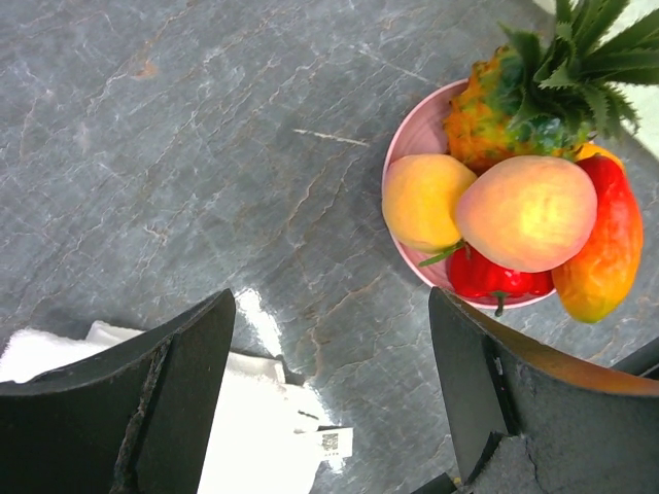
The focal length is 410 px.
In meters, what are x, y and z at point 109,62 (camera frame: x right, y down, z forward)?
(-0.193, -0.159, 0.341)

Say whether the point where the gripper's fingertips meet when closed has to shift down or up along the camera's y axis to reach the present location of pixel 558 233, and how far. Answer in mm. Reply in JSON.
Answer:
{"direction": "up", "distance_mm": 27}

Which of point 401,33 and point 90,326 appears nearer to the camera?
point 90,326

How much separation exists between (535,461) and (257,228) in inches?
11.85

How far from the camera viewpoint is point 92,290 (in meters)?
0.334

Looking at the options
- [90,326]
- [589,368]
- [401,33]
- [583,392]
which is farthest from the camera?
[401,33]

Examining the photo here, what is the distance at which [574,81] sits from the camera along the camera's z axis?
0.681 feet

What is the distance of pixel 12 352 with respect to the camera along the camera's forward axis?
0.914 feet

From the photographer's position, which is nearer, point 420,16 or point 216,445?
point 216,445

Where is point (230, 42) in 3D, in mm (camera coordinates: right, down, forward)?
(-92, -180, 351)

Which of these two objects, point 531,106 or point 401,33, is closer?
point 531,106

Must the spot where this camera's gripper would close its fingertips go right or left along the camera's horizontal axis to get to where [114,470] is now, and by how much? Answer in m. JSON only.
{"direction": "left", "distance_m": 0.037}

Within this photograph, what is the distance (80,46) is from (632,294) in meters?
0.546

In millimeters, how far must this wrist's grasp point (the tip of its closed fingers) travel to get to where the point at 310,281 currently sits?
204

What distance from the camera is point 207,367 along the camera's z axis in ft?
0.381

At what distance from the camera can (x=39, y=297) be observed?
0.330 meters

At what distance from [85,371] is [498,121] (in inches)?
10.61

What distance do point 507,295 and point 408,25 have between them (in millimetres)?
257

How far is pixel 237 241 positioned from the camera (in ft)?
1.138

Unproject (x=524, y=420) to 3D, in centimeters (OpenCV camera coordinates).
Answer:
(3.5, 3.2, 7.5)

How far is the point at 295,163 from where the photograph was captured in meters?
0.353

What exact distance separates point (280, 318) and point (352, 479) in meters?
0.155

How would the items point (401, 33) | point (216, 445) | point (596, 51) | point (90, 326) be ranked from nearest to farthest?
point (596, 51), point (216, 445), point (90, 326), point (401, 33)

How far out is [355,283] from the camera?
14.01 inches

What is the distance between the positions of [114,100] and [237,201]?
0.134 meters

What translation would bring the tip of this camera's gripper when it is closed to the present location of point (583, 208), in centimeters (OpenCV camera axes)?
(14.1, -4.1, 7.6)

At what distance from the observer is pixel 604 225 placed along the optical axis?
25.1cm
